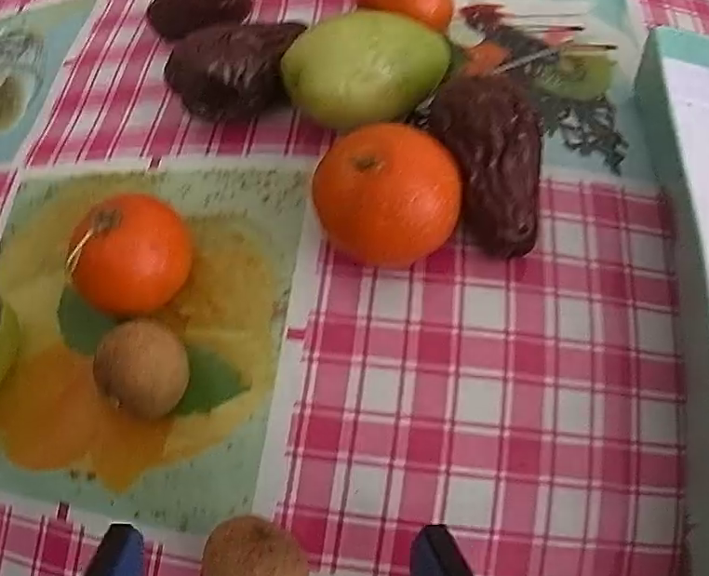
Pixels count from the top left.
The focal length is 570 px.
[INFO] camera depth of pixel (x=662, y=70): 5.7in
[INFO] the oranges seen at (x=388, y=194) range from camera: 5.2in
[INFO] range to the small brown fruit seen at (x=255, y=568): 4.2in
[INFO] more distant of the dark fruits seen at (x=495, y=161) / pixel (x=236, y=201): pixel (x=236, y=201)
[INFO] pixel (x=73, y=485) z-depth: 5.3in
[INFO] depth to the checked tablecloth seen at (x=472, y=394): 5.5in
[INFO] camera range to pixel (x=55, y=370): 5.9in
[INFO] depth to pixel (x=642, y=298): 5.8in
